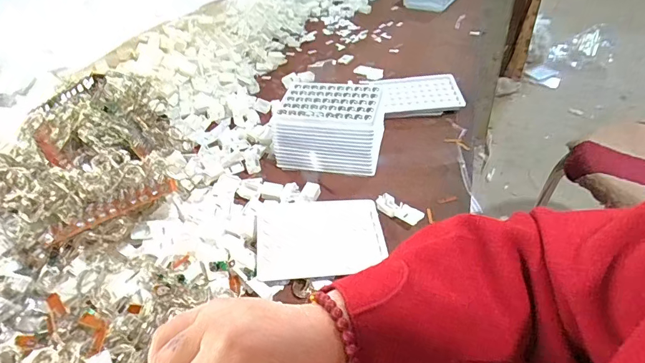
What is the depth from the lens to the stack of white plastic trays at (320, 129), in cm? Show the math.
Edges: (271, 129), (384, 129)
Physical span across the view ≈ 14.6 cm
Span in the image = 384 - 271 = 113 px
Focal length ≈ 420 px
Distance = focal length * physical span / span in the image = 420 * 14.6 / 113 = 54.3 cm
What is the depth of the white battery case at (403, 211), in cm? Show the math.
Edges: (376, 198), (419, 221)
Physical span across the view ≈ 5.5 cm
Span in the image = sqrt((419 - 376)^2 + (221 - 198)^2) = 49 px
Distance = focal length * physical span / span in the image = 420 * 5.5 / 49 = 47.1 cm
